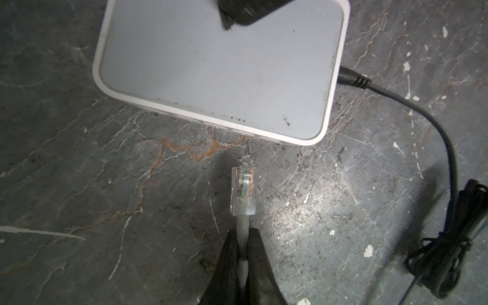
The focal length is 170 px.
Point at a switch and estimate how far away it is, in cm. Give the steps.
Pixel: (219, 71)
Opposite edges: (100, 29), (337, 76)
Size in pixels = sqrt((337 - 100)^2 + (76 - 29)^2) = 242 px
Real size ≈ 10.7 cm
Distance from the camera = focal length * real size / size in pixels = 170 * 10.7 / 242 = 7.5 cm
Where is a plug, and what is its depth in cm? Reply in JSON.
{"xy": [243, 190], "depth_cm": 8.4}
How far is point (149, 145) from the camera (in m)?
0.093
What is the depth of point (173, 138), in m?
0.094
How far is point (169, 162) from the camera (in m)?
0.094
